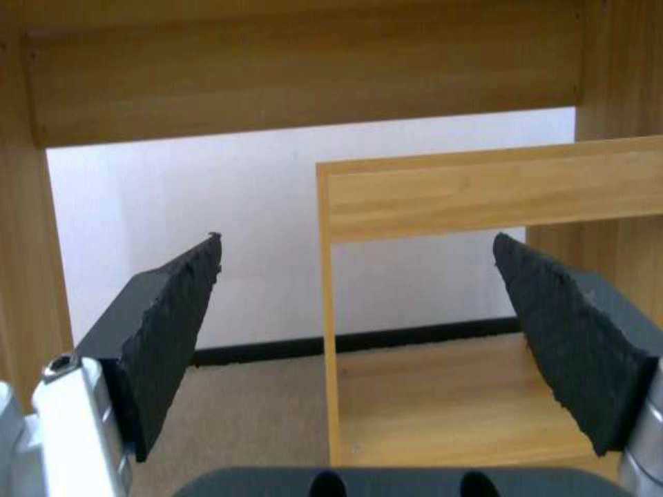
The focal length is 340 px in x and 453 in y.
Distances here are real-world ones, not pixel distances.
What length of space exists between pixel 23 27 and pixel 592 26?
1248 millimetres

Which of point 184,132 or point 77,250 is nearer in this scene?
point 184,132

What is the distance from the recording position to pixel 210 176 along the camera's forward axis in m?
1.06

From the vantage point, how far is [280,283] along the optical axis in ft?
3.62

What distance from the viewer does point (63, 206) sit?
1045 mm

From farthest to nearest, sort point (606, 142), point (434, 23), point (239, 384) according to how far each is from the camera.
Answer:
1. point (239, 384)
2. point (434, 23)
3. point (606, 142)

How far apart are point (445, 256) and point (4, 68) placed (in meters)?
1.18

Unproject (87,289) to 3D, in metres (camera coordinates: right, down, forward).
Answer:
(-0.800, 0.102, 1.070)

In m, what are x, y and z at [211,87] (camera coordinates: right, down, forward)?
(-0.271, -0.271, 0.739)

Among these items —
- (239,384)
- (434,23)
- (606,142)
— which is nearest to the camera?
(606,142)

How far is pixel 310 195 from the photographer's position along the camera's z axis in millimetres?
1085

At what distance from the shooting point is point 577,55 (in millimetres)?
770

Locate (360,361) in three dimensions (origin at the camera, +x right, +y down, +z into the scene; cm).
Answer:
(7.2, 22.0, 85.2)

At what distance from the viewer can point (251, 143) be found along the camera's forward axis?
1.06 m

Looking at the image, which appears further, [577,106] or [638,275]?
[577,106]

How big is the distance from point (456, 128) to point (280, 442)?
0.87 metres

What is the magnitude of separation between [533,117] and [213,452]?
120.3cm

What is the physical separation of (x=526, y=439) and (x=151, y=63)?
0.94m

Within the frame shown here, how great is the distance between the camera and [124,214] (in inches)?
41.71

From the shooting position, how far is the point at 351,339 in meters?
1.11

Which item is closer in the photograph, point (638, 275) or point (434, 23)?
point (638, 275)

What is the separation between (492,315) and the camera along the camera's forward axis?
1138 millimetres

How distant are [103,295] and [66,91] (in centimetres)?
53.5
